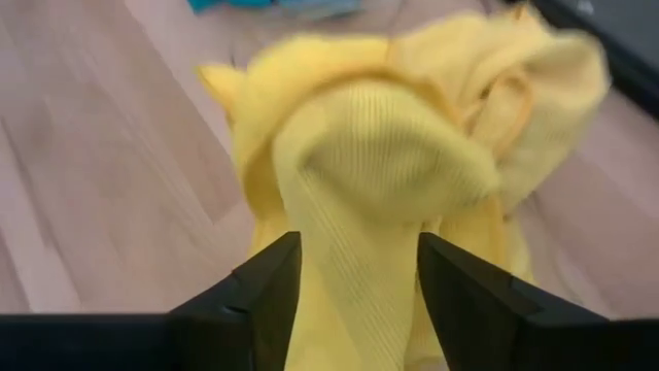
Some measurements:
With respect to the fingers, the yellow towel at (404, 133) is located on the right.
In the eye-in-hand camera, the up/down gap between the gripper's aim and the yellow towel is one inch up.
